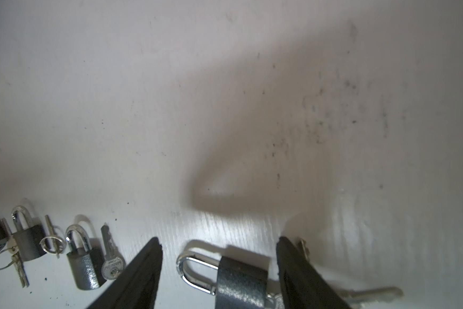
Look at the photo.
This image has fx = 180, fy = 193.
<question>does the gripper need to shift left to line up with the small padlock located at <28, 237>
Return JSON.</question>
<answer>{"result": true}</answer>
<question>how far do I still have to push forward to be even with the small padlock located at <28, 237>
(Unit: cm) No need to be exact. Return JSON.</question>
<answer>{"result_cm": 6}</answer>
